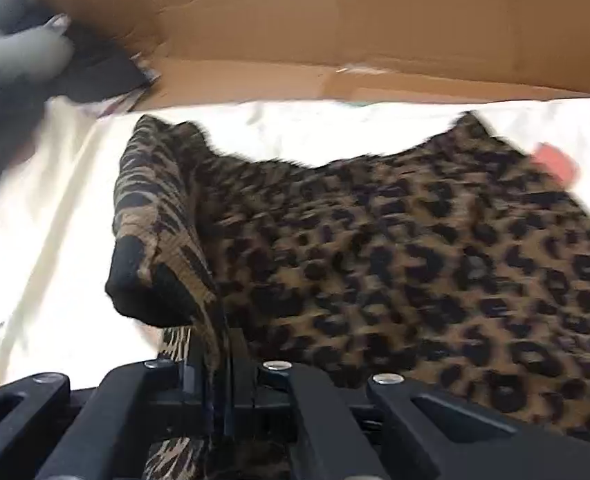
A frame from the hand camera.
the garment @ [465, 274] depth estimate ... 29.2 cm.
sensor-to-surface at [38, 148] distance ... 55.4 cm.
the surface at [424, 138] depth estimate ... 44.0 cm.
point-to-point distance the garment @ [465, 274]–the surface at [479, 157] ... 13.1 cm.
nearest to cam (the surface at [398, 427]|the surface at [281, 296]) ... The surface at [398, 427].
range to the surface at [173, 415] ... 9.2 cm.
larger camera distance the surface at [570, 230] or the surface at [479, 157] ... The surface at [479, 157].
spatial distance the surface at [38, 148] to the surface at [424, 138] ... 43.5 cm.
